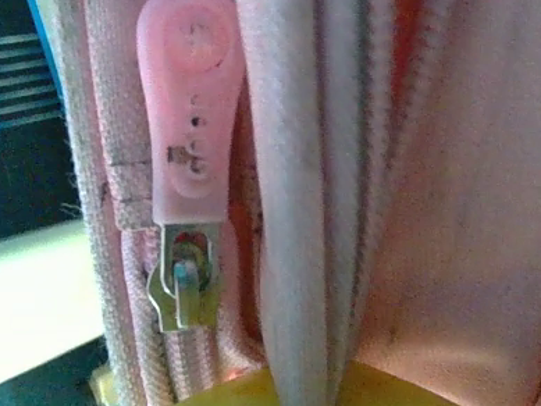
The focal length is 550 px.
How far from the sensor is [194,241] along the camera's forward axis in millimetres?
84

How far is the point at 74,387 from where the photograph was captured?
2.550ft

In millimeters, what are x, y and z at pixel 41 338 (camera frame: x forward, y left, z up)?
(543, 221, -131)

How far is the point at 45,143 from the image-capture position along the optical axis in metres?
0.765

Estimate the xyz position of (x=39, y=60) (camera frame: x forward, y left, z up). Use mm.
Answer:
(763, 318, 197)

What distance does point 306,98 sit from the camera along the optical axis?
0.064m

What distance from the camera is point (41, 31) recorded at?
757 mm

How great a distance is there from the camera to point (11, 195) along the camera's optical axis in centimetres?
74.6

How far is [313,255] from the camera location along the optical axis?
0.068 metres

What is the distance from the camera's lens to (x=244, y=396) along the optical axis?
0.077 meters

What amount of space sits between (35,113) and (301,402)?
774 millimetres

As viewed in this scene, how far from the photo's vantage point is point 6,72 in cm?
74.3

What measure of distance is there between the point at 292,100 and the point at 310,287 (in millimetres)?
23

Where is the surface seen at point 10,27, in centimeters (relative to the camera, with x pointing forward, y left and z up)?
(74.6, 35.1, 23.8)

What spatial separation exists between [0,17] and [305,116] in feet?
2.642

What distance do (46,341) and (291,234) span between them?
543mm
